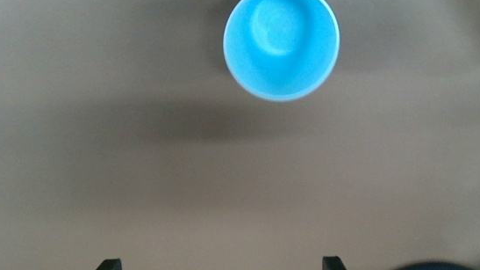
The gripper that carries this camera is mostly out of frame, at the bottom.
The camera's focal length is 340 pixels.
Question: Is the blue cup located on the left relative to the gripper in this image? Write 1 for yes and 0 for no.
Answer: 0

Question: In the gripper's frame of reference, is the blue cup up or down from the jaws' axis, and how much, in inches? No need to be exact. Use signs: + is down.
Answer: -5

Question: How far must I push the gripper forward so the fingertips line up with the blue cup, in inches? No need to be exact.
Answer: 6

